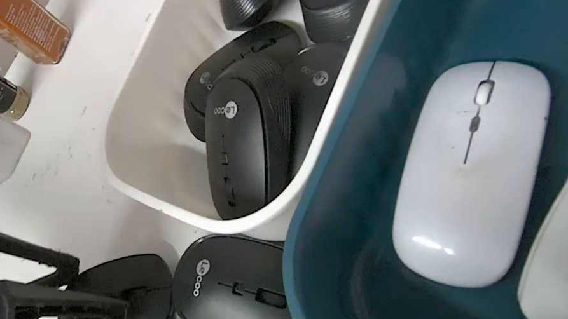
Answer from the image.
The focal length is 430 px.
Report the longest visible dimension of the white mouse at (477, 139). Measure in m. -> ~0.109m
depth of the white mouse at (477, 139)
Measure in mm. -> ~204mm
